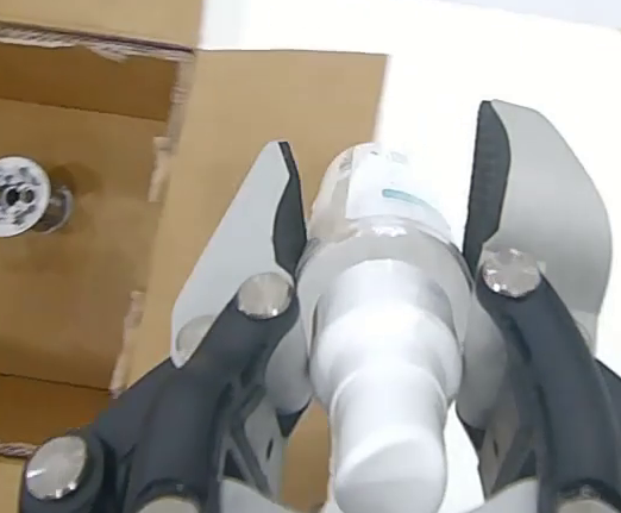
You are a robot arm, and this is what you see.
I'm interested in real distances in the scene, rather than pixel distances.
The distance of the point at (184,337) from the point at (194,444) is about 0.021 meters.
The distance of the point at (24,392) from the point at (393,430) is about 0.435 meters.
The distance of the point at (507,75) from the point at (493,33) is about 0.042 meters.
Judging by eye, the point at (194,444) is 0.079 meters from the camera.
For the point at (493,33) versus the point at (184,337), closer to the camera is the point at (184,337).
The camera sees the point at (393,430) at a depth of 0.080 meters.
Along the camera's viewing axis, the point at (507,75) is 0.473 meters out.
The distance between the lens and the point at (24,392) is 0.457 meters.
